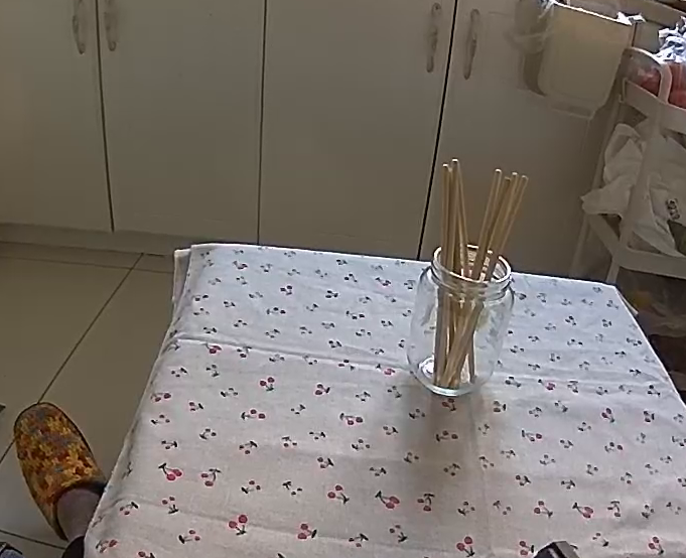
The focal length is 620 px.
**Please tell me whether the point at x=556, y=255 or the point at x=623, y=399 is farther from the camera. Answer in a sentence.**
Of the point at x=556, y=255 and the point at x=623, y=399, the camera is farther from the point at x=556, y=255.

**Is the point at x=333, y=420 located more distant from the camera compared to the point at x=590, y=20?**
Nope.

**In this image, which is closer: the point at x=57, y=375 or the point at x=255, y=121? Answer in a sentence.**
Weighing the point at x=57, y=375 against the point at x=255, y=121 for camera distance, the nearer is the point at x=57, y=375.

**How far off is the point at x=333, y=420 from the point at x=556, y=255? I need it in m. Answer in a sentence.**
The point at x=333, y=420 lies at a distance from the point at x=556, y=255 of about 1.017 m.

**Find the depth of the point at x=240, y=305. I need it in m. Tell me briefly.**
The depth of the point at x=240, y=305 is 0.629 m.

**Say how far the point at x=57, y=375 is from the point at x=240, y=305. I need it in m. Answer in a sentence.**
The point at x=57, y=375 and the point at x=240, y=305 sit about 0.692 m from each other.

